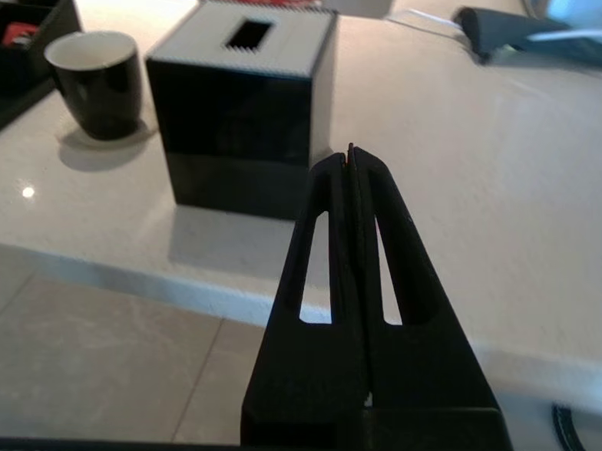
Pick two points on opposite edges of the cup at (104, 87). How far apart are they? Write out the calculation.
Physical span ≈ 12.1 cm
Opposite edges: (83, 32), (124, 137)
Span in the image = √((124 − 83)² + (137 − 32)²) = 113 px
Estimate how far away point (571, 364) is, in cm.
33.9
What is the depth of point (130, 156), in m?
0.505
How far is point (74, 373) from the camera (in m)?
1.269
